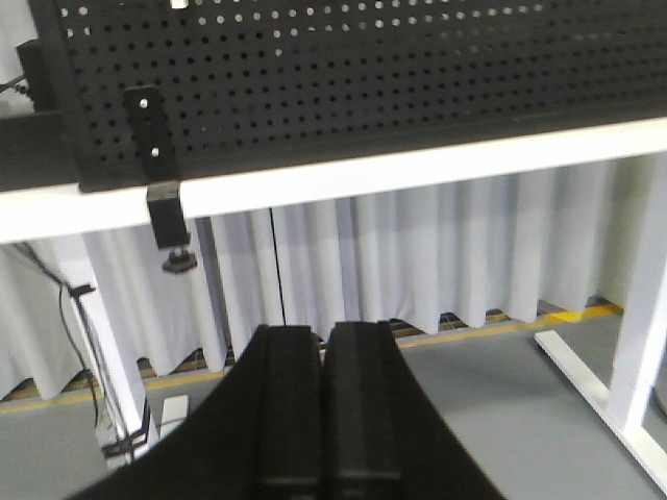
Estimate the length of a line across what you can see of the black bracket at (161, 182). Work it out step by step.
Physical size ≈ 18.4 cm
Endpoints: (140, 87), (181, 272)
Size in the image = √((181 - 140)² + (272 - 87)²) = 189 px
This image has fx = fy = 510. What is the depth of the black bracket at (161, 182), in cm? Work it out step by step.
Distance from the camera = focal length × physical size / size in the image = 510 × 18.4 / 189 = 49.7 cm
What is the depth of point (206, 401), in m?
0.09
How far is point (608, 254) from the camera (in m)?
1.57
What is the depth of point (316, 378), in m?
0.10
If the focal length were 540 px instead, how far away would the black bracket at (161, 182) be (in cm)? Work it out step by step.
Distance from the camera = focal length × physical size / size in the image = 540 × 18.4 / 189 = 52.6 cm
